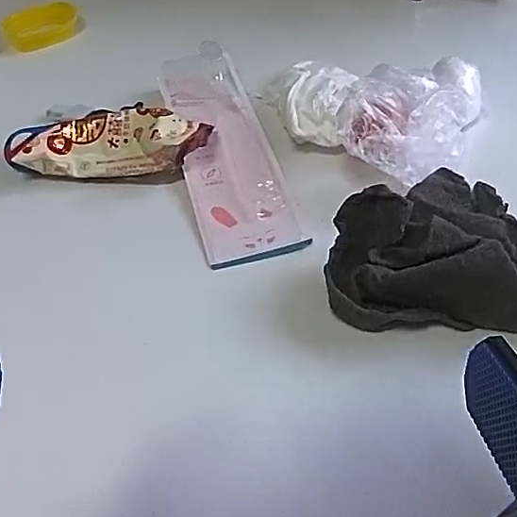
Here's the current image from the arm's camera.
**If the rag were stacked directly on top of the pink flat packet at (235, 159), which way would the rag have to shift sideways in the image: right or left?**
left

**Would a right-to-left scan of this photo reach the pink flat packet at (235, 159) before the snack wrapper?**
yes

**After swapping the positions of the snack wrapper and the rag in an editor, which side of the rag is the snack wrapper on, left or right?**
right

